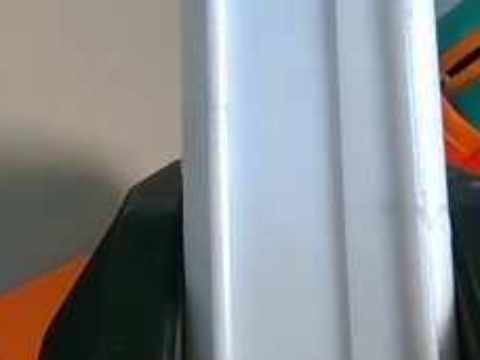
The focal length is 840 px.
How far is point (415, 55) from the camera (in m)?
0.09
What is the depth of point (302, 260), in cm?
8.6
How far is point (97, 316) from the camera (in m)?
0.08
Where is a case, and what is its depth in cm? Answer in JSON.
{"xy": [306, 68], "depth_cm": 9.1}
